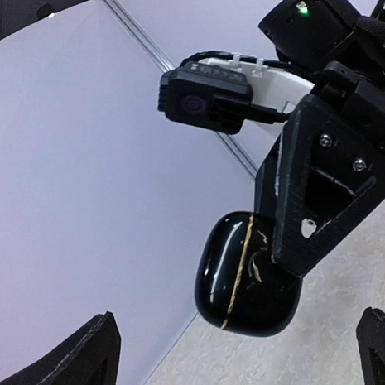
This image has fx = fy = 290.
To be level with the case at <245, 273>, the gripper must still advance 3cm.
